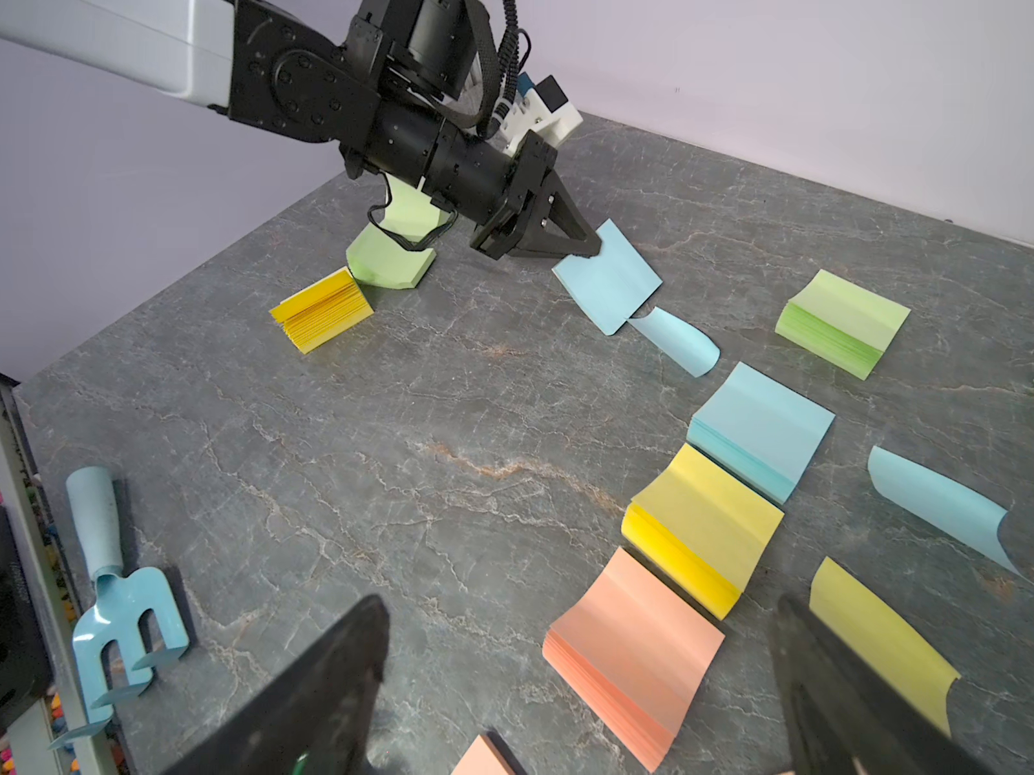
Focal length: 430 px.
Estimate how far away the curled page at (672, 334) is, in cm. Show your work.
True span ≈ 7.5 cm
Edge pixels: (648, 314), (713, 367)
Span in the image = √((713 - 648)² + (367 - 314)²) = 84 px
Depth = focal length · true span / span in the image = 430 · 7.5 / 84 = 38.4 cm
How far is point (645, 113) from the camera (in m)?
0.590
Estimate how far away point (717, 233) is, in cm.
45.6
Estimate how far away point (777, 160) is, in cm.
50.9
